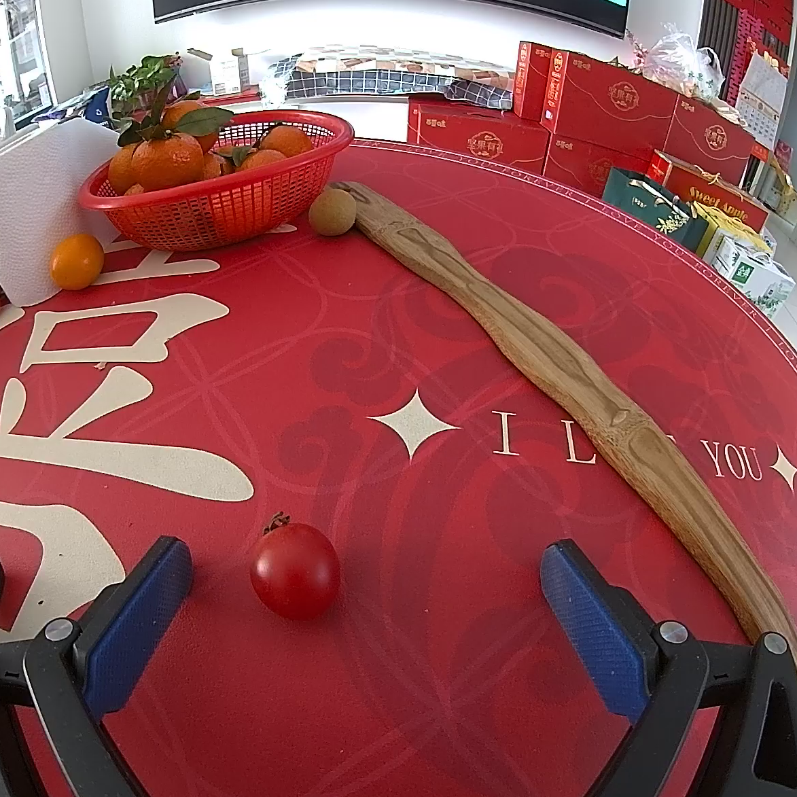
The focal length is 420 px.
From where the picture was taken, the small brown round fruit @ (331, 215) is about 19.8 cm away.
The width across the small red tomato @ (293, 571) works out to 2.1 cm.
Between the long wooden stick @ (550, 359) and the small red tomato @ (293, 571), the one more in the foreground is the small red tomato.
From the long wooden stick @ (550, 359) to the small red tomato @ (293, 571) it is 11.8 cm.
